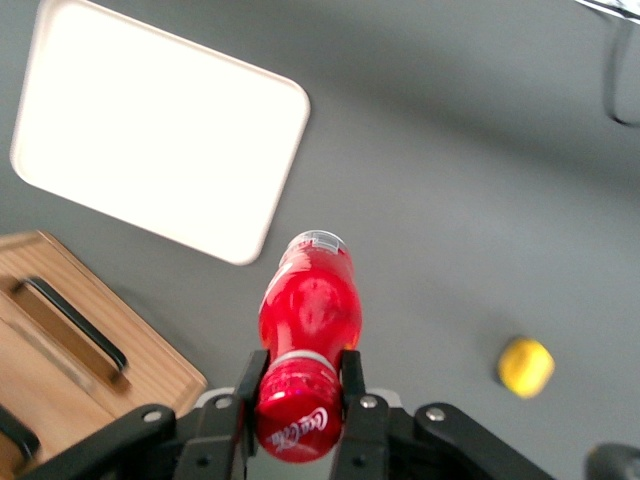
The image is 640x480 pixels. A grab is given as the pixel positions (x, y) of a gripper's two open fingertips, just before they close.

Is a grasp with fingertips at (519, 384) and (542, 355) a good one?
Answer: No

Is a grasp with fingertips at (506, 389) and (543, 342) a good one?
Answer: Yes

